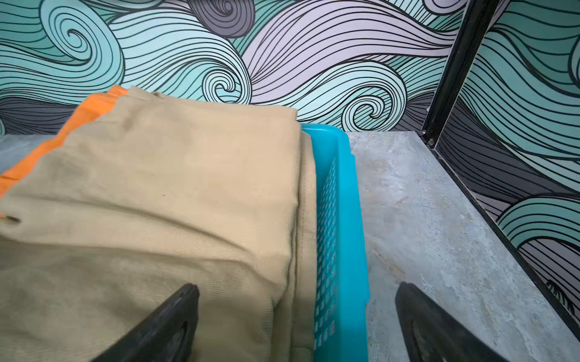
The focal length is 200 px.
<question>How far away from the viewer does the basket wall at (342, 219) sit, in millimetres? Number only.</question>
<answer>152</answer>
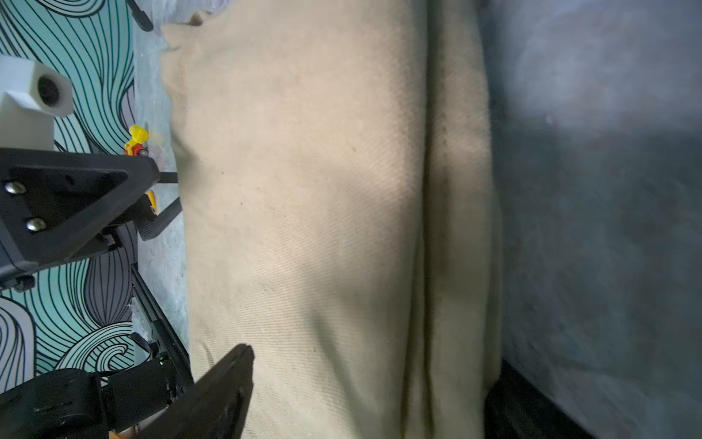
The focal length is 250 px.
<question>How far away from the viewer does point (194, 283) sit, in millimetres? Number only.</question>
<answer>211</answer>
